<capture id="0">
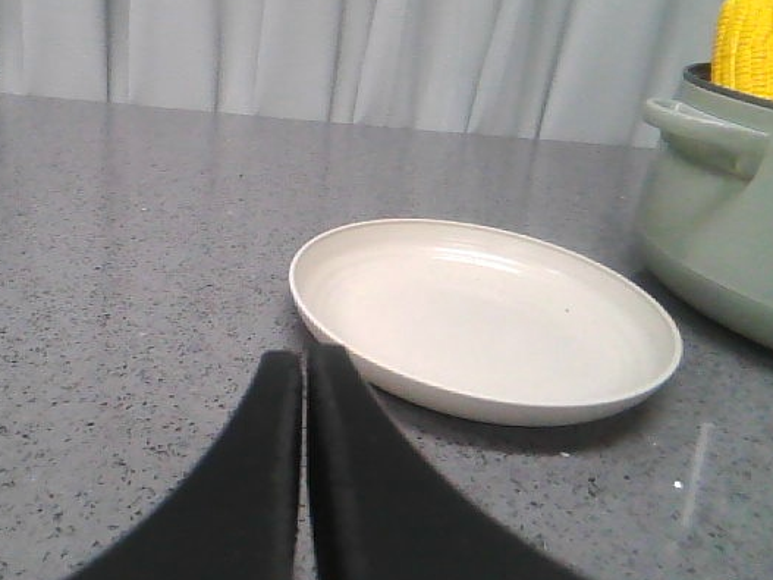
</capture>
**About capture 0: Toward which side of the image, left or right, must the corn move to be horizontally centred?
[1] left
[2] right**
[1] left

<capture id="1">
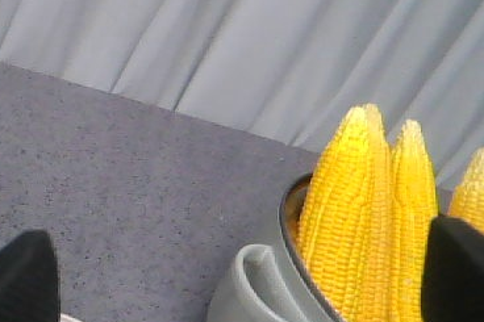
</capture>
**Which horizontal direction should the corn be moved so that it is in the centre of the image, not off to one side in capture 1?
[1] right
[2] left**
[2] left

